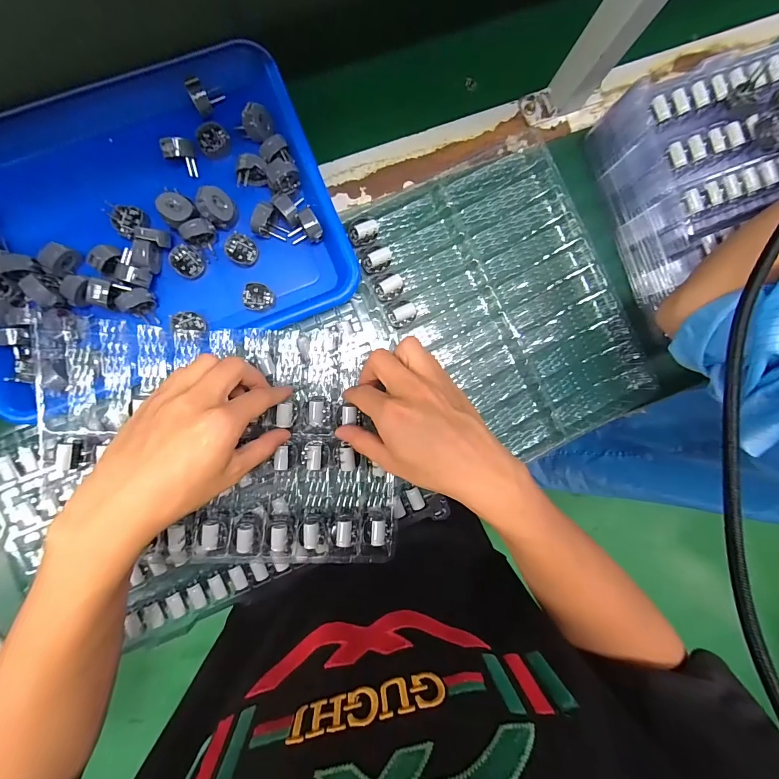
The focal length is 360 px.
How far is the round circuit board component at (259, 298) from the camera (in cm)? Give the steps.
Opposite edges: (242, 297), (275, 297)
Actual size: about 3.1 cm
Size in the image = 275 - 242 = 33 px
Depth = focal length * actual size / size in the image = 360 * 3.1 / 33 = 33.8 cm
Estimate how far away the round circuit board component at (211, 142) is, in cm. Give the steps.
Opposite edges: (212, 121), (212, 158)
Actual size: about 3.4 cm
Size in the image = 158 - 121 = 37 px
Depth = focal length * actual size / size in the image = 360 * 3.4 / 37 = 33.1 cm
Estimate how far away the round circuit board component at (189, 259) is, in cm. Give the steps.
Opposite edges: (168, 261), (205, 261)
Actual size: about 3.3 cm
Size in the image = 205 - 168 = 37 px
Depth = focal length * actual size / size in the image = 360 * 3.3 / 37 = 32.1 cm
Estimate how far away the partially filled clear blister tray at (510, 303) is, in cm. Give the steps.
Opposite edges: (438, 180), (564, 443)
Actual size: about 29.2 cm
Size in the image = sqrt((564 - 438)^2 + (443 - 180)^2) = 292 px
Depth = focal length * actual size / size in the image = 360 * 29.2 / 292 = 36.0 cm
